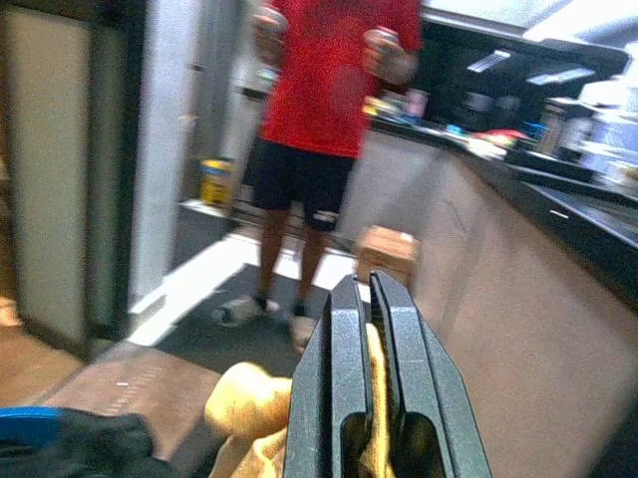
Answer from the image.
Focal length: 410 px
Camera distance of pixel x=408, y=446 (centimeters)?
6.8 cm
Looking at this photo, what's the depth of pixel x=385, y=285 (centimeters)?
9.6 cm
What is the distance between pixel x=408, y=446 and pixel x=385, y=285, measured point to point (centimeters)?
3.7 cm
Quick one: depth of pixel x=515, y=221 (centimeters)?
86.0 cm
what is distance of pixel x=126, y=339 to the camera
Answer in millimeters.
1215 mm
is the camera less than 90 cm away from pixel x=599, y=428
Yep
